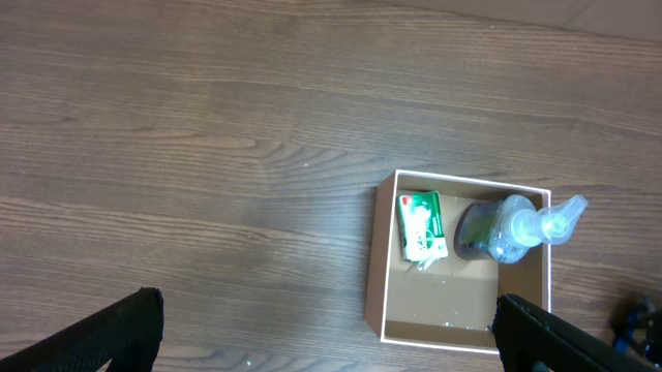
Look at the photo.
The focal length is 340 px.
The bottle is how far from the camera? Measure in inches. Digits only.
14.6
What advance is still needed to bring the fingertips level with the green Dettol soap pack? Measure in inches. Digits only.
12.4
What lateral correction lines the TCP up with the green Dettol soap pack? Measure in inches. Digits only. Count left as positive.
-4.5
How far left/right must the TCP travel to sit in line with the bottle? Measure in inches. Digits only. Count left as positive.
-7.4
